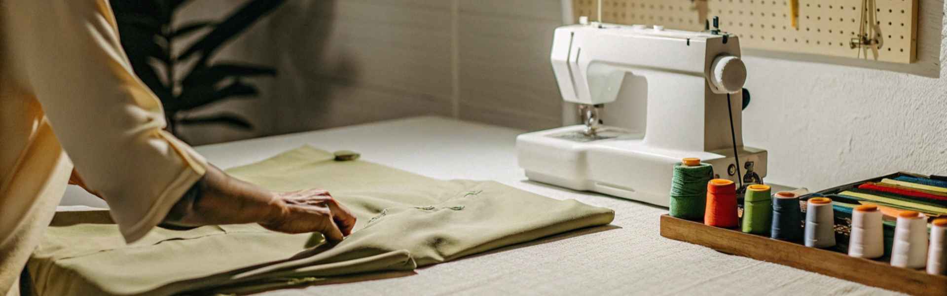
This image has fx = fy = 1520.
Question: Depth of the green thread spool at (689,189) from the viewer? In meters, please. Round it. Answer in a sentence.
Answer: Along the camera's viewing axis, the green thread spool at (689,189) is 2.1 metres out.

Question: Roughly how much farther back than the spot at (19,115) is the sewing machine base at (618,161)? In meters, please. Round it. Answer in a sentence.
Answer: Depth-wise, the sewing machine base at (618,161) exceeds the spot at (19,115) by 0.5 metres.

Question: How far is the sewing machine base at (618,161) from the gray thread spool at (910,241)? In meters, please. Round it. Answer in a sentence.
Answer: Measured point to point, the sewing machine base at (618,161) and the gray thread spool at (910,241) are 0.6 metres apart.

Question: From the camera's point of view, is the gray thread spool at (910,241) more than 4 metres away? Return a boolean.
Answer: False

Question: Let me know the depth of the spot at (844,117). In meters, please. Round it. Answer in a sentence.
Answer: In camera coordinates, the spot at (844,117) has a depth of 2.5 metres.

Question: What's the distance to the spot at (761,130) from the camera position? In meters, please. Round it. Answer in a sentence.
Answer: The z-distance from the camera to the spot at (761,130) is 2.6 metres.

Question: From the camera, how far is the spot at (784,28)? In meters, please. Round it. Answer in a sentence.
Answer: The spot at (784,28) has a depth from the camera of 2.5 metres.

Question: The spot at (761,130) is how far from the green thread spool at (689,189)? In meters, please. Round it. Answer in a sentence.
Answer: The actual distance between the green thread spool at (689,189) and the spot at (761,130) is close to 0.6 metres.

